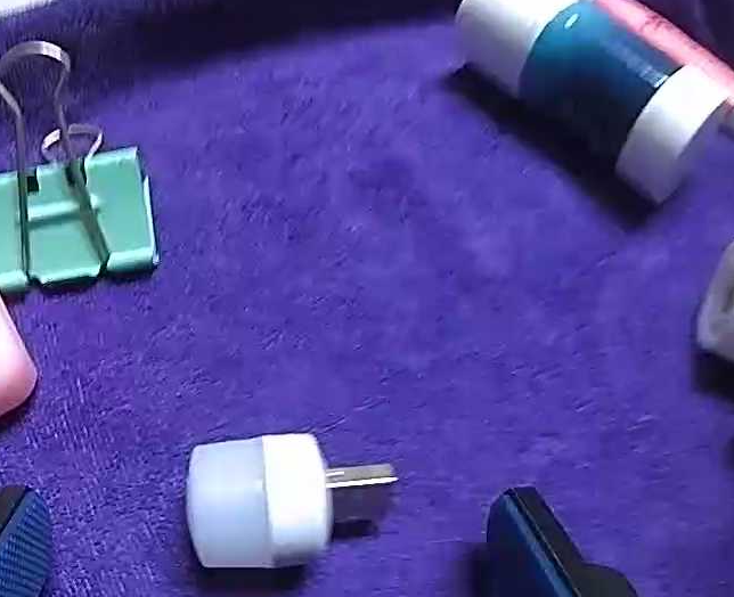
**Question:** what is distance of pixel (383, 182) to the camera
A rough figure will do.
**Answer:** Relative to the camera, pixel (383, 182) sits at a depth of 18 cm.

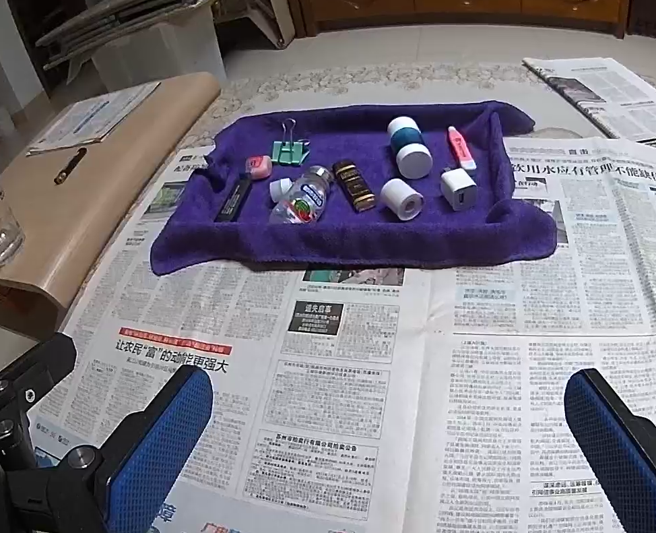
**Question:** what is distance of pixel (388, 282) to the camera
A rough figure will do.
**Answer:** Relative to the camera, pixel (388, 282) sits at a depth of 35 cm.

